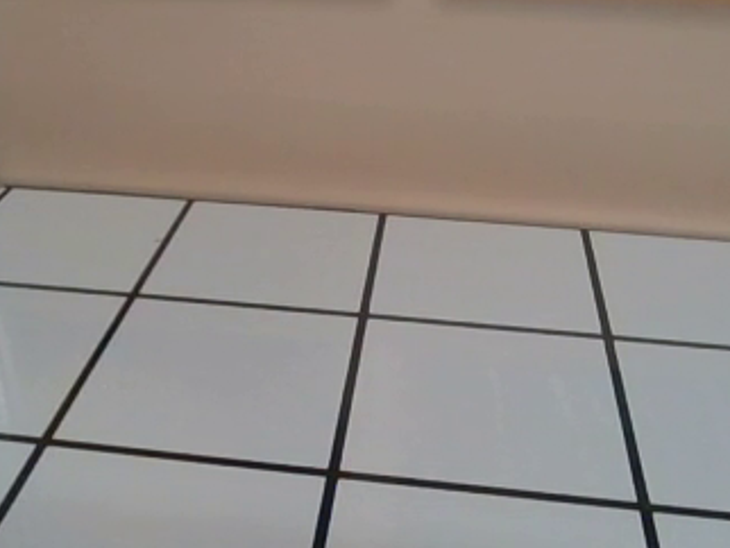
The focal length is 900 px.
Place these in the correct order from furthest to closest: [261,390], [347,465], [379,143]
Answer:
[379,143] > [261,390] > [347,465]

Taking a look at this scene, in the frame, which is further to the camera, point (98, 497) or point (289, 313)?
point (289, 313)

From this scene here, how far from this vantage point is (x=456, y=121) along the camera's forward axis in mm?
478

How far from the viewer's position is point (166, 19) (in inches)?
18.47

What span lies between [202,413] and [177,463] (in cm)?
2.8

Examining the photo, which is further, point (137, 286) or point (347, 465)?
point (137, 286)

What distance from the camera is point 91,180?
0.511 metres

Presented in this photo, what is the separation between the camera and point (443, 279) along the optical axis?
1.331ft

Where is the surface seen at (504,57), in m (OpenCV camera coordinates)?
(0.068, -0.105, 0.462)

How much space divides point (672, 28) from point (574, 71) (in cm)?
4.7

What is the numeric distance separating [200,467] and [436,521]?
0.259 feet

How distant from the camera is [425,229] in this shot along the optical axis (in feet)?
1.471

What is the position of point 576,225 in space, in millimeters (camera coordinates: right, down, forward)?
(113, -25, 496)

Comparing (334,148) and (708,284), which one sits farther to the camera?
(334,148)

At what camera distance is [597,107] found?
46.8 centimetres

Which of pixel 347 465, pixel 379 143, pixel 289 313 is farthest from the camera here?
pixel 379 143

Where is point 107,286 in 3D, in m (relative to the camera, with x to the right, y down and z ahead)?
(-0.112, 0.005, 0.388)

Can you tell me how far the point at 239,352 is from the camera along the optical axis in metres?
0.348

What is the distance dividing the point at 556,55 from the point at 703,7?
0.225 ft

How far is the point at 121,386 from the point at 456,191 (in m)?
0.233

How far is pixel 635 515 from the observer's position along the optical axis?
278 mm

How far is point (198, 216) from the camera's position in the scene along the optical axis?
0.453 metres

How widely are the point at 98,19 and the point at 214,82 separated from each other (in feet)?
0.219
